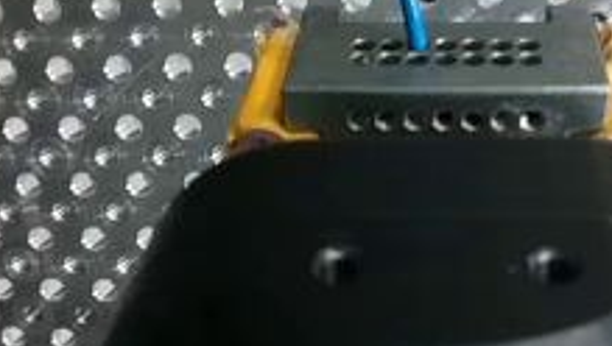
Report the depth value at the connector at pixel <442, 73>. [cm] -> The depth is 12.2 cm.
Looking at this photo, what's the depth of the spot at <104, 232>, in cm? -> Around 30.2 cm.
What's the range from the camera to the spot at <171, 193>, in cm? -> Somewhere near 29.1 cm.
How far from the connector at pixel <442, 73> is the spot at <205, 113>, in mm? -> It comes to 163 mm.
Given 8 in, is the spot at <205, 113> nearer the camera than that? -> no
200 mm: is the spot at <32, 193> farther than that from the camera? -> yes
